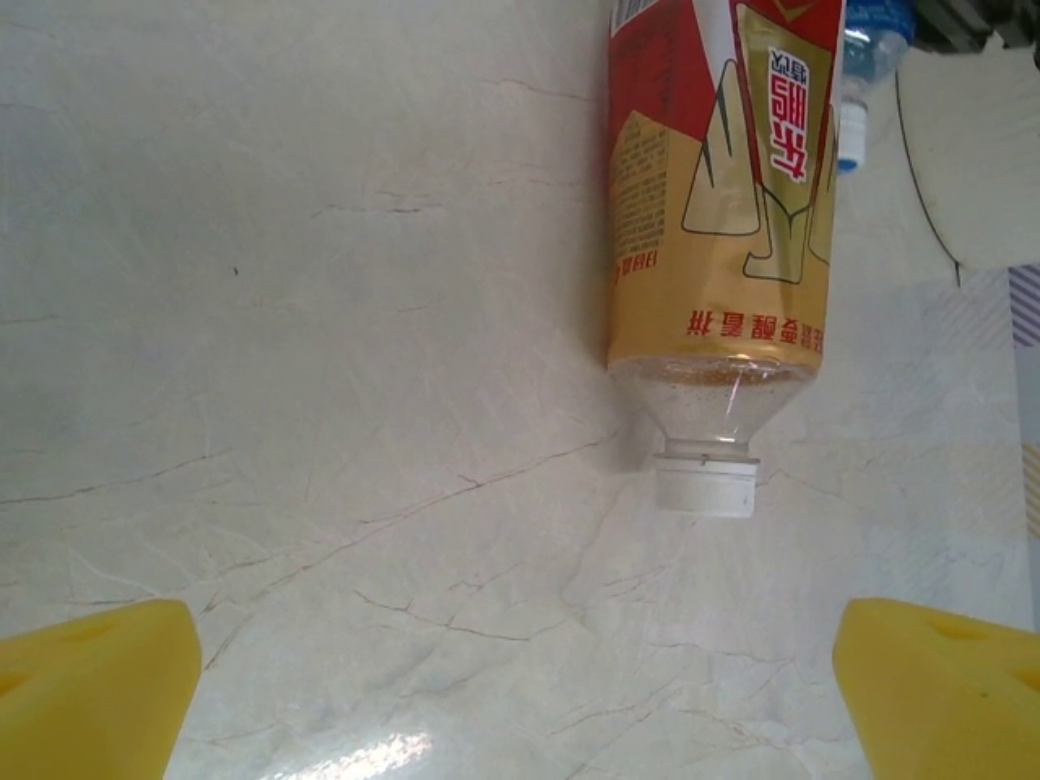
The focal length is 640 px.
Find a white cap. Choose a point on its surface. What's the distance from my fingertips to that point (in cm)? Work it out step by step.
Where the fingertips would meet: at (516, 633), depth ≈ 9.3 cm
White cap: at (699, 486), depth ≈ 18.4 cm
Forward = object depth - fingertip depth = 18.4 - 9.3 = 9.1 cm
Right of the fingertips ≈ 5.4 cm
Down from the fingertips ≈ -0.8 cm
Straight-line distance = sqrt(forward^2 + right^2 + down^2) = sqrt(9.1^2 + 5.4^2 + (-0.8)^2) = 10.6 cm
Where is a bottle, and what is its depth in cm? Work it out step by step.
Pixel: (723, 112)
Edge pixels: (614, 252), (828, 260)
Apparent size = sqrt((828 - 614)^2 + (260 - 252)^2) = 214 px
Actual size ≈ 6.4 cm
Distance from the camera = focal length * actual size / apparent size = 640 * 6.4 / 214 = 19.1 cm
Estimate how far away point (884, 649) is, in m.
0.082
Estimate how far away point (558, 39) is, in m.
0.217
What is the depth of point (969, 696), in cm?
6.8
